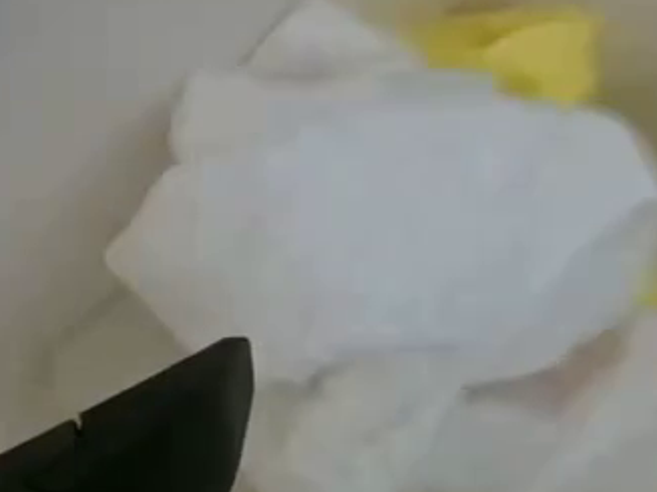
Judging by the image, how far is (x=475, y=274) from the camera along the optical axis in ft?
0.673

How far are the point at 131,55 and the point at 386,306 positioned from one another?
0.379 ft

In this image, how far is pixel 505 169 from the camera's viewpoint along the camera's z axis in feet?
0.715

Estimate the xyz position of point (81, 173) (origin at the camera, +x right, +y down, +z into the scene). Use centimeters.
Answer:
(-8.7, -2.6, 24.1)

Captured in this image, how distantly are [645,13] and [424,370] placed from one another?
227 mm

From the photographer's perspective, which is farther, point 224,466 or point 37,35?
point 37,35

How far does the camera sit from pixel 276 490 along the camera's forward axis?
209 millimetres

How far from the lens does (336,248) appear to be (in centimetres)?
20.3

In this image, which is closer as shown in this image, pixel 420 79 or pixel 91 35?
pixel 91 35

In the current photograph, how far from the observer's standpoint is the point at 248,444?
219 millimetres

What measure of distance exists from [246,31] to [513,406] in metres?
0.170

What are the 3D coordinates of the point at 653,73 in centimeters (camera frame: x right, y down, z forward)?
(17.3, -9.2, 32.7)

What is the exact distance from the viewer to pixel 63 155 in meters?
0.228

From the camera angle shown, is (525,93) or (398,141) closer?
(398,141)

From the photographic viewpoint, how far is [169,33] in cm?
22.2

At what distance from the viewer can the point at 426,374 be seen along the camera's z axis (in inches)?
8.05

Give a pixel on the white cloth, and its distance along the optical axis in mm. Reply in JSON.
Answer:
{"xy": [416, 258], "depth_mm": 203}

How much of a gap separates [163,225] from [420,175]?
0.281 ft
